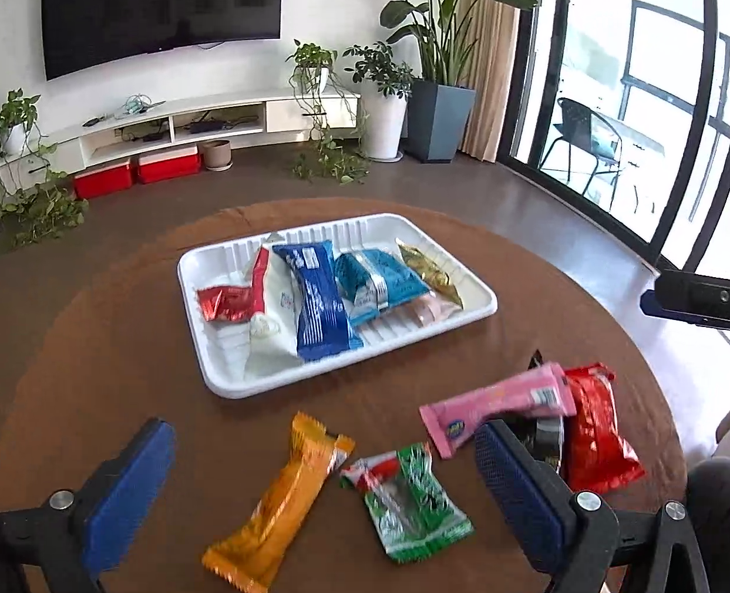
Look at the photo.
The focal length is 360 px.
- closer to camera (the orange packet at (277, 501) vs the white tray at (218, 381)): orange packet
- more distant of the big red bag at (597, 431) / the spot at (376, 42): spot at (376, 42)
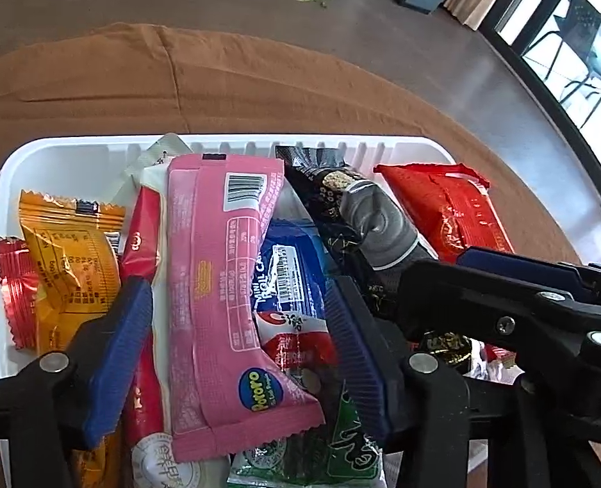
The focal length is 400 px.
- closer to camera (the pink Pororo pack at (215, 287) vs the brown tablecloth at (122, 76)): pink Pororo pack
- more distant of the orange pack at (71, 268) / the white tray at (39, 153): white tray
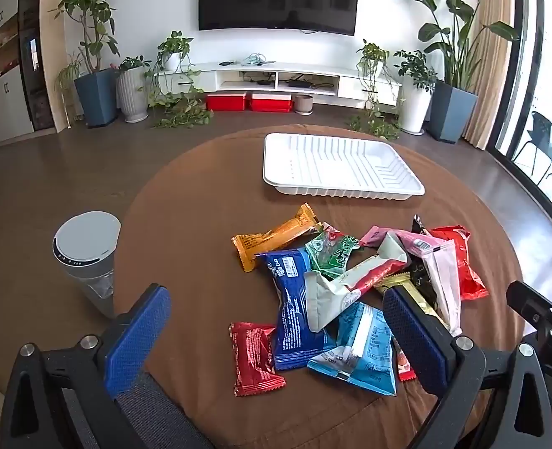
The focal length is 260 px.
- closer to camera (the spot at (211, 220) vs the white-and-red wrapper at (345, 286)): white-and-red wrapper at (345, 286)
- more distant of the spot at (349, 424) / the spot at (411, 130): spot at (411, 130)
